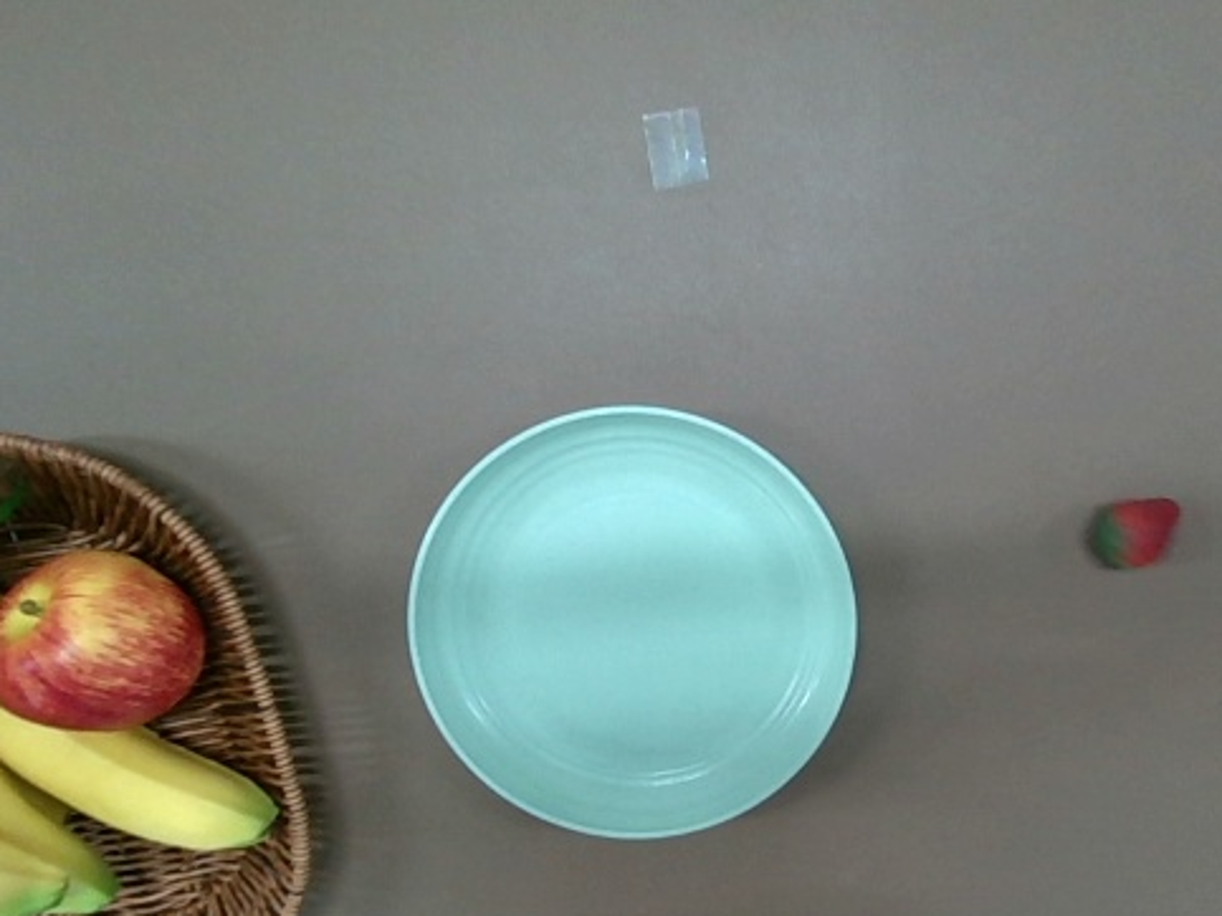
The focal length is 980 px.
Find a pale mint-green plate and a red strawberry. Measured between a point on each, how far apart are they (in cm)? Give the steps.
Pale mint-green plate: at (633, 611), depth ~ 45.2 cm
Red strawberry: at (1129, 537), depth ~ 45.5 cm
Gap across the image ~ 23.2 cm
Depth gap = 45.5 - 45.2 = 0.3 cm
Distance = sqrt(gap across the image**2 + depth gap**2) = sqrt(23.2**2 + 0.3**2) = 23.2 cm
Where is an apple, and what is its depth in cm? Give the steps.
Pixel: (94, 638)
Opposite edges: (81, 729), (103, 551)
Span in pixels = sqrt((103 - 81)**2 + (729 - 551)**2) = 179 px
Actual span ~ 7.2 cm
Depth = focal length * actual span / span in pixels = 980 * 7.2 / 179 = 39.4 cm
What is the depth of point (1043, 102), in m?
0.413
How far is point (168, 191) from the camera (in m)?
0.410
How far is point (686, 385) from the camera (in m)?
0.435
